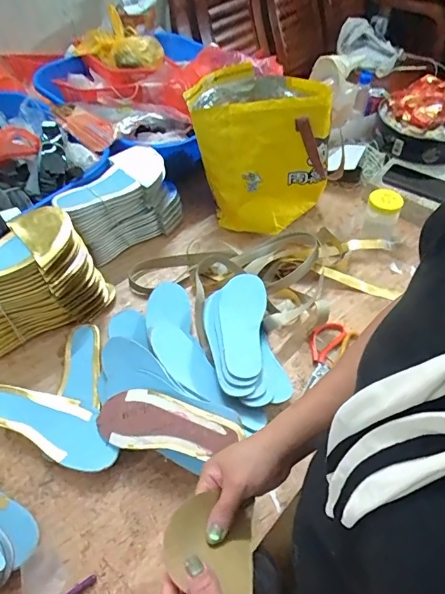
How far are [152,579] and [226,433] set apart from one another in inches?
8.40

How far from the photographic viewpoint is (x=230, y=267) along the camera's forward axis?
3.048ft

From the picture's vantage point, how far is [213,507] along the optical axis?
1.412 feet

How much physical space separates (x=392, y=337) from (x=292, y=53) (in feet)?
7.947

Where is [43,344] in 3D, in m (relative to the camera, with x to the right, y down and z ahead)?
(-0.345, 0.092, 0.836)

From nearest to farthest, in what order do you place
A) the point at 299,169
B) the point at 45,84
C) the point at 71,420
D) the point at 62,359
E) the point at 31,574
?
the point at 31,574
the point at 71,420
the point at 62,359
the point at 299,169
the point at 45,84

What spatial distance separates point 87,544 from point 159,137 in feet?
2.797

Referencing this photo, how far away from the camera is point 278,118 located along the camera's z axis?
87.3cm

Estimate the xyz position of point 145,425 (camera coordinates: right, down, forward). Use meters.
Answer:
(-0.115, 0.194, 0.652)

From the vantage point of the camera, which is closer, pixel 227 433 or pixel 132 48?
pixel 227 433

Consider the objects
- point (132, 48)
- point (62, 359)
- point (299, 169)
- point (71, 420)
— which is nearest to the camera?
point (71, 420)

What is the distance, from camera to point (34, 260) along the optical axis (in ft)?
2.383

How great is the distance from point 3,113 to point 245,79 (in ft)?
2.018

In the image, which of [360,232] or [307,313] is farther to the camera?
[360,232]

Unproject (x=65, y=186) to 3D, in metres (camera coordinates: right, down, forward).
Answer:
(-0.320, -0.226, 0.885)

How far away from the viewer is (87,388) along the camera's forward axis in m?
0.759

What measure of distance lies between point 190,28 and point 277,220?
125.1 cm

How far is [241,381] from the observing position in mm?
708

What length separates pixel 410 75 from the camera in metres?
2.466

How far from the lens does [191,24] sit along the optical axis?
1.786 metres

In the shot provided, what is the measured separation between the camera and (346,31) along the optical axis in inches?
97.10

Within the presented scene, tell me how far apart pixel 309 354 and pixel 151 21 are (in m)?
1.342

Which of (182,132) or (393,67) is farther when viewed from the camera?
(393,67)
